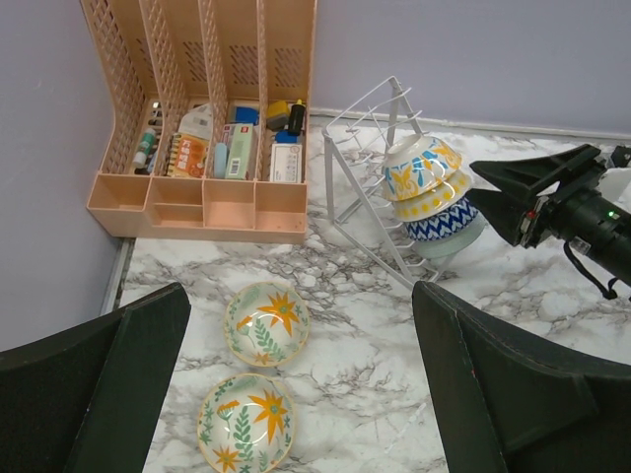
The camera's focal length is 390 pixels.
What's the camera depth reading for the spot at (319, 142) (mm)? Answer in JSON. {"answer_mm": 767}
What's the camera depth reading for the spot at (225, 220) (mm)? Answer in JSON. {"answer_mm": 642}
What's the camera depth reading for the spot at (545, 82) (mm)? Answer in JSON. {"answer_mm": 731}
